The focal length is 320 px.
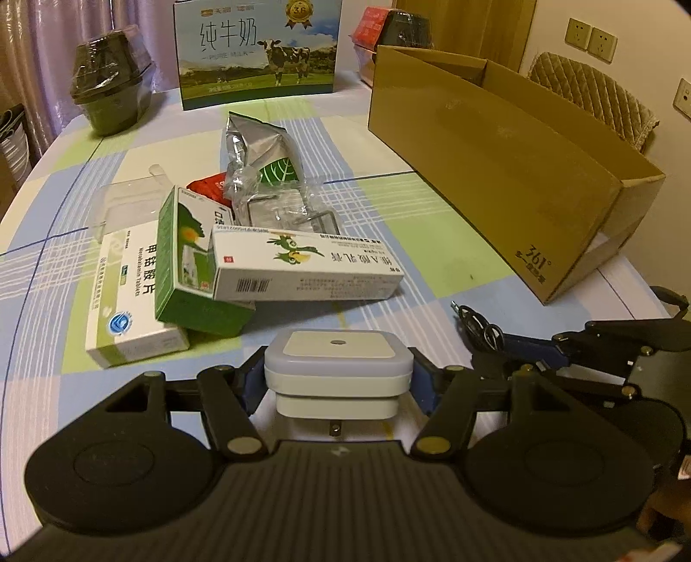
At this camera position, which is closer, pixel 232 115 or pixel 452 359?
pixel 452 359

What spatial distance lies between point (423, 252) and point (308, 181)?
0.477 ft

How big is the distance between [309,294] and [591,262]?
25.1 centimetres

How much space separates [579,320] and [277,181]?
302 millimetres

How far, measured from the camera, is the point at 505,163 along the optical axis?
0.24 metres

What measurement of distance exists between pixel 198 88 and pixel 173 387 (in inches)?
20.55

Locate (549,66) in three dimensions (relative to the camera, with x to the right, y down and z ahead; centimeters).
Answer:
(59.6, -59.4, 63.2)

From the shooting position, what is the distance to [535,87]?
0.34 metres

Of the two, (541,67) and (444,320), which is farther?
(541,67)

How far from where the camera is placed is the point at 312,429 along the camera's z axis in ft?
0.55

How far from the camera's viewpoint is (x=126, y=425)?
0.06 m

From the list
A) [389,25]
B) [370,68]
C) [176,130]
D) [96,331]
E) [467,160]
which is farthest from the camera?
[370,68]

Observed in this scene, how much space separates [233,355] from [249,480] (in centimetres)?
15.5

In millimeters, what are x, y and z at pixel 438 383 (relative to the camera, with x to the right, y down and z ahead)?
(35, 39, 106)

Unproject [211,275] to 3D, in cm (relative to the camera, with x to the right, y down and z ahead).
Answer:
(-7.4, 0.0, 17.5)

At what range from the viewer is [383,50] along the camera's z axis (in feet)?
1.08

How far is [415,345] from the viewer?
212mm

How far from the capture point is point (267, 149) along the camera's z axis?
28.4cm

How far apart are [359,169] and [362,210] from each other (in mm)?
77

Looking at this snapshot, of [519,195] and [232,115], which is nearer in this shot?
[519,195]

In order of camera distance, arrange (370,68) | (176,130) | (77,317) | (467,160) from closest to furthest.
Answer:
1. (77,317)
2. (467,160)
3. (176,130)
4. (370,68)

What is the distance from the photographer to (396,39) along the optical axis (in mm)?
450

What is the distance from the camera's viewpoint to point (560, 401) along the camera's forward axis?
0.229 feet
